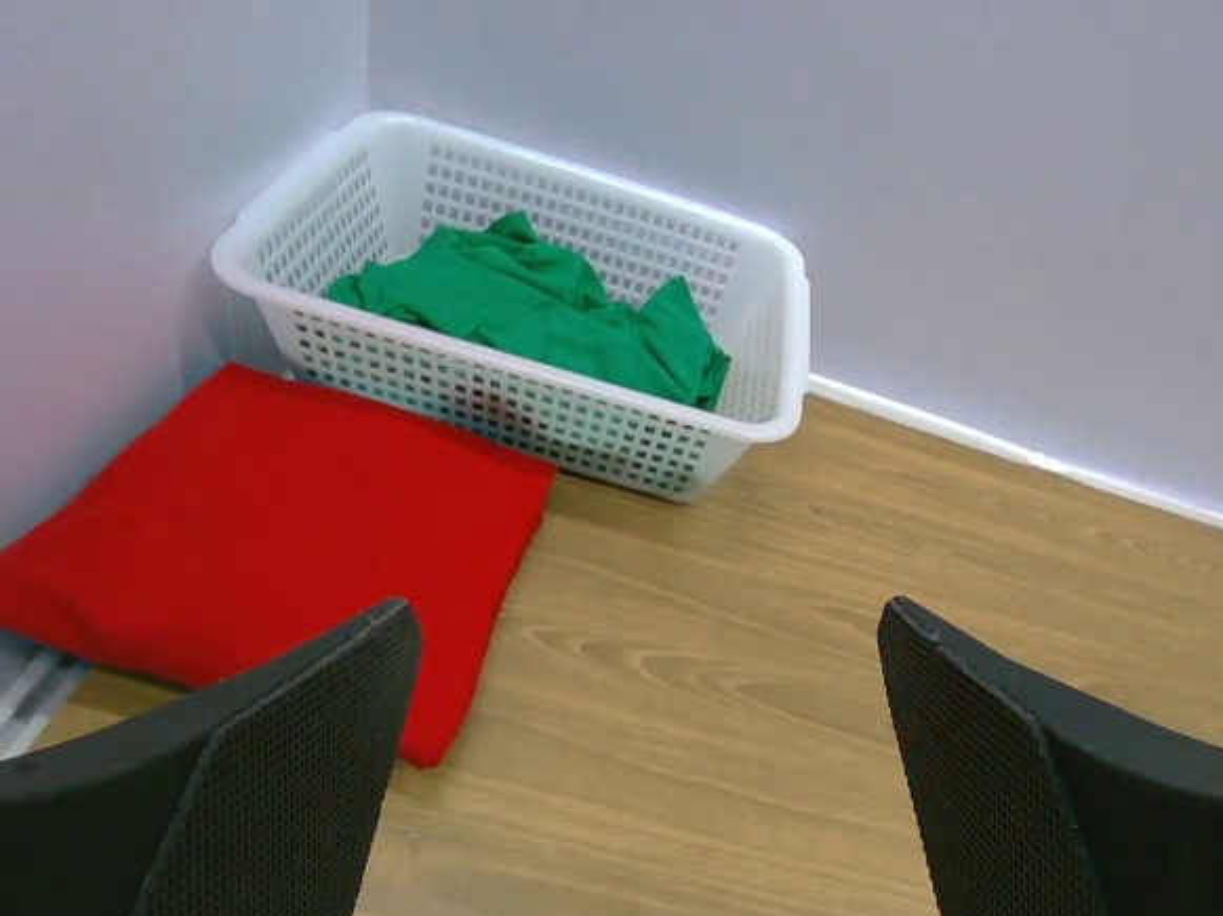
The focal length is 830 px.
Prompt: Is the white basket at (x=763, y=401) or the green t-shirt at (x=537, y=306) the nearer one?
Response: white basket

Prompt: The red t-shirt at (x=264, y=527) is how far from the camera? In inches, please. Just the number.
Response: 15.9

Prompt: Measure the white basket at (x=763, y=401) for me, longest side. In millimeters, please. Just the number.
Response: 355

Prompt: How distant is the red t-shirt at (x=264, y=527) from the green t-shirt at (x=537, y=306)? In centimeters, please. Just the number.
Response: 28.5

